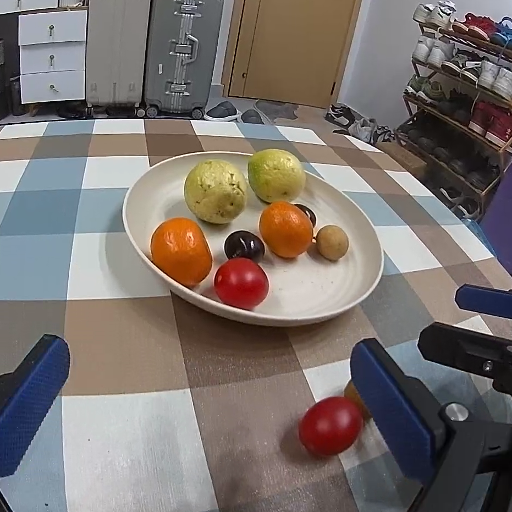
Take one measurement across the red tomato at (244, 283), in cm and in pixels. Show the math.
Actual size ≈ 3.6 cm
Edge pixels: (214, 276), (268, 289)
Size in the image = √((268 - 214)² + (289 - 276)²) = 56 px
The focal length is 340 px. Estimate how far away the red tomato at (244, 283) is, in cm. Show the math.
Distance = focal length · actual size / size in the image = 340 · 3.6 / 56 = 21.9 cm
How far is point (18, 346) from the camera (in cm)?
17.9
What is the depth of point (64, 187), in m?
0.32
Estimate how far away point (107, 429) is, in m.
0.15
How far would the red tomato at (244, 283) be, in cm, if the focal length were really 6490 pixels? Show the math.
Distance = focal length · actual size / size in the image = 6490 · 3.6 / 56 = 417.2 cm
